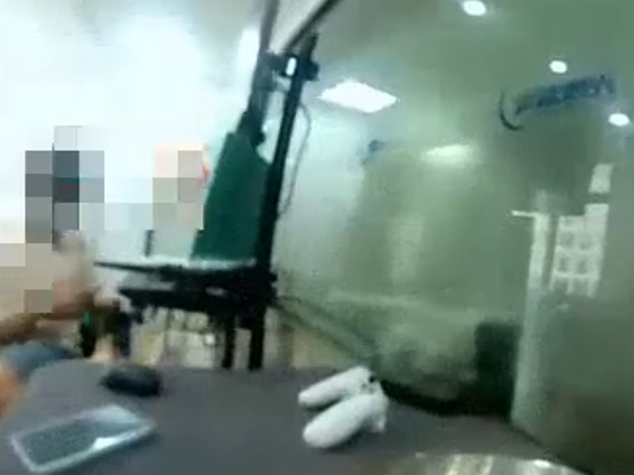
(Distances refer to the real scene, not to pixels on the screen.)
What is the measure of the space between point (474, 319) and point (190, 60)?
2.699m

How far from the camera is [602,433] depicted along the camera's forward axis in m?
0.393

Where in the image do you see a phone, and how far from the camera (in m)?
[80, 439], 0.341 m

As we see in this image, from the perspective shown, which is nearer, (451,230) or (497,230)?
(497,230)

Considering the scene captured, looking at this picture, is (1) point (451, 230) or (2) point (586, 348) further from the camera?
(1) point (451, 230)

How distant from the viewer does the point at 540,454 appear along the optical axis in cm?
40.3

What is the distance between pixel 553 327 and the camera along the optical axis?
51.1cm

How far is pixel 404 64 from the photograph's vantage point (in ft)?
3.390

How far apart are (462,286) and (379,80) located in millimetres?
727

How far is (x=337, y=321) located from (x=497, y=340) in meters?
0.647

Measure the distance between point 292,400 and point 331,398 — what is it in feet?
0.211

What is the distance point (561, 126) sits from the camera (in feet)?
1.748

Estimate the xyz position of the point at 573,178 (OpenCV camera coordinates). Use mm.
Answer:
(364, -99, 506)

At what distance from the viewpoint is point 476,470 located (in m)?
0.230

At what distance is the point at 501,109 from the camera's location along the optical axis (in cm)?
66.6

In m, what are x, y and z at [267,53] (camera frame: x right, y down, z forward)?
(-0.090, -0.289, 0.595)

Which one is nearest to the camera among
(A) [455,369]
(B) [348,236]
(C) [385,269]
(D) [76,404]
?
(D) [76,404]

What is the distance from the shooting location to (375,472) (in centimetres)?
37.1
